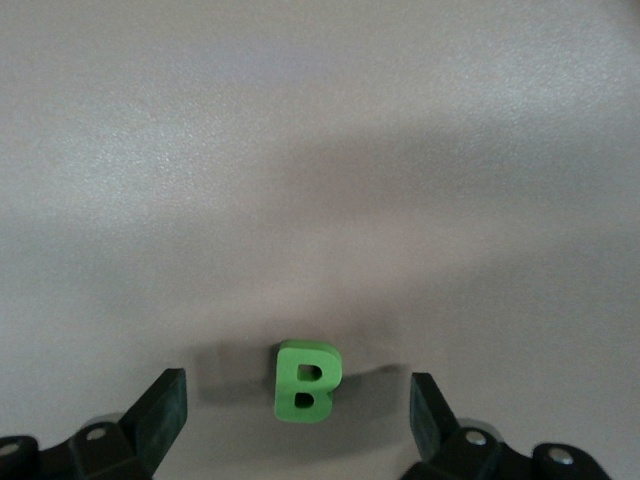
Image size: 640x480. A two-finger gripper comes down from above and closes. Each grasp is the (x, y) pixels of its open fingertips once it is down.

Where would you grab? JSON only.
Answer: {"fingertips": [[249, 374], [366, 380]]}

